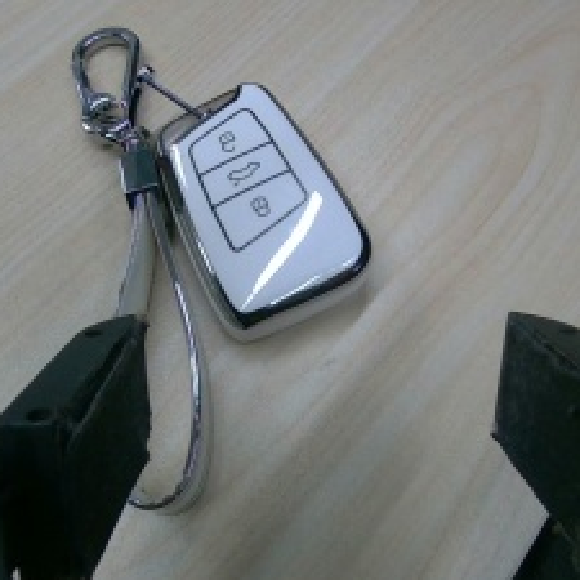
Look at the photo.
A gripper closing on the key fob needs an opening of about 3.9 centimeters.
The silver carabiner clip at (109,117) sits 16.1 centimeters from the camera.
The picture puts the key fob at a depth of 13.4 centimeters.
